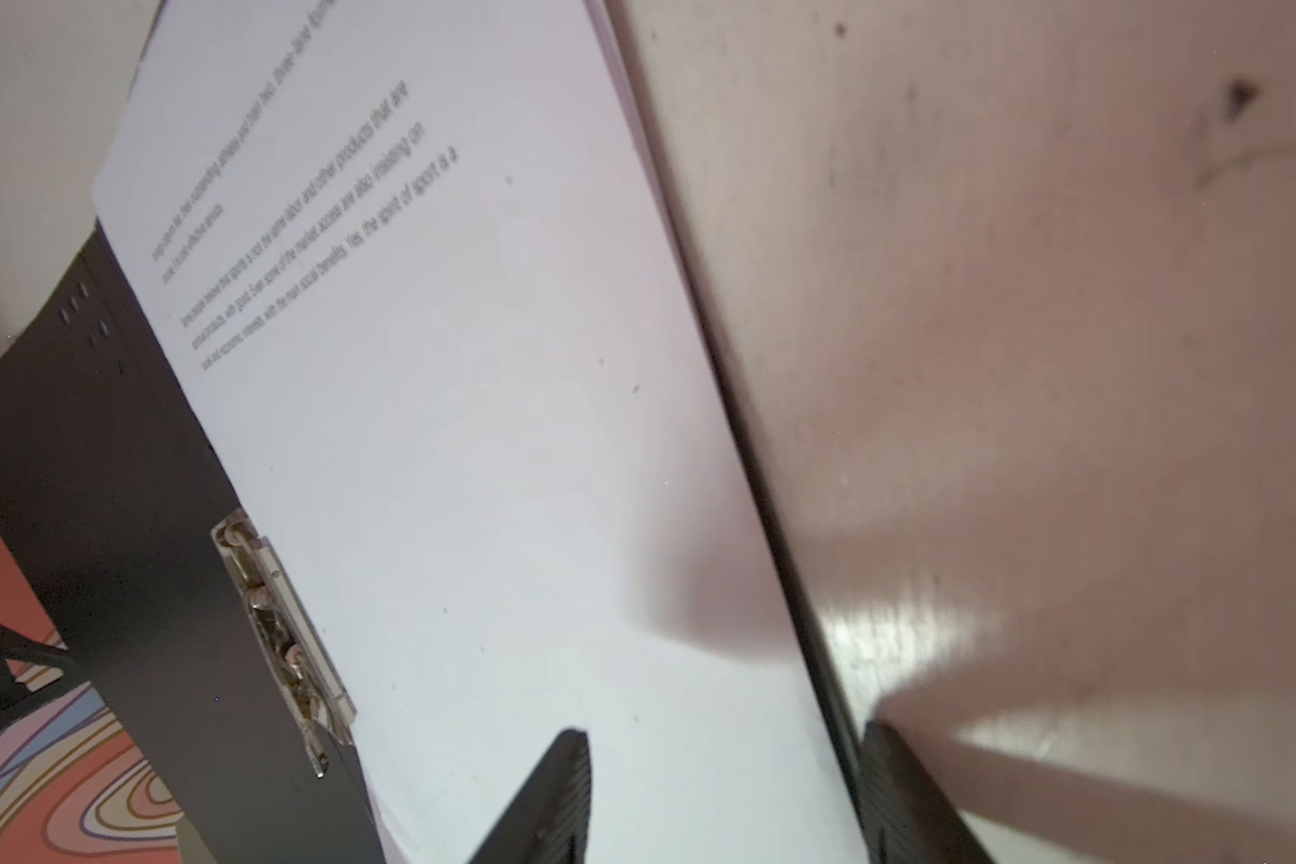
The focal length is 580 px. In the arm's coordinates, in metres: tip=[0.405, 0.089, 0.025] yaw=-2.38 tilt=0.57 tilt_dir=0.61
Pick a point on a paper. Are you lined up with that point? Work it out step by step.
Paper: at (376, 202)
Going straight down, the gripper lands at: (755, 696)
Gap right in the image ≈ -0.085 m
Gap up in the image ≈ 0.078 m
Image right, in the arm's axes = (cos(yaw), sin(yaw)) = (cos(-2.38), sin(-2.38)) = (-0.724, -0.690)
Image up, in the arm's axes = (-sin(yaw), cos(yaw)) = (0.690, -0.724)
Move = gap right × image right + gap up × image up = -0.085 × (-0.724, -0.690) + 0.078 × (0.690, -0.724) = (0.115, 0.002) m
Goal = tip + move = (0.405, 0.089) + (0.115, 0.002) = (0.520, 0.091) m
Distance to move = √(0.115² + 0.002²) = 0.115 m
Lined up (within 0.02 m)? 0.115 ≥ 0.02, so no
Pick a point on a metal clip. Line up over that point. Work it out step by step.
Metal clip: at (301, 666)
Going straight down, the gripper lands at: (755, 696)
Gap right in the image ≈ -0.194 m
Gap up in the image ≈ -0.083 m (as if seen from straight overhead; perspective puts the point's pixel above the landing spot)
Image right, in the arm's axes = (cos(yaw), sin(yaw)) = (cos(-2.38), sin(-2.38)) = (-0.724, -0.690)
Image up, in the arm's axes = (-sin(yaw), cos(yaw)) = (0.690, -0.724)
Move = gap right × image right + gap up × image up = -0.194 × (-0.724, -0.690) + (-0.083) × (0.690, -0.724) = (0.083, 0.194) m
Goal = tip + move = (0.405, 0.089) + (0.083, 0.194) = (0.488, 0.283) m
Distance to move = √(0.083² + 0.194²) = 0.211 m
Already lined up (within 0.02 m)? 0.211 ≥ 0.02, so no
